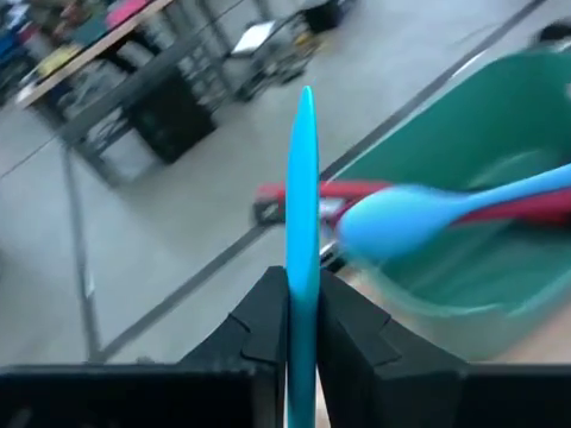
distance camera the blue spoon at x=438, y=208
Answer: That's 34.1 centimeters.
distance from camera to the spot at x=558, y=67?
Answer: I'd estimate 41.9 centimeters.
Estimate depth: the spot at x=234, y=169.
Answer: About 228.3 centimeters from the camera.
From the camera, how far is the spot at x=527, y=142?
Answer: Roughly 45.9 centimeters.
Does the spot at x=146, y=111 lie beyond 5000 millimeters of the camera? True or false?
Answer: False
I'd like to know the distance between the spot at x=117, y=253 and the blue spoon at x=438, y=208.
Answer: Estimated: 212.7 centimeters.
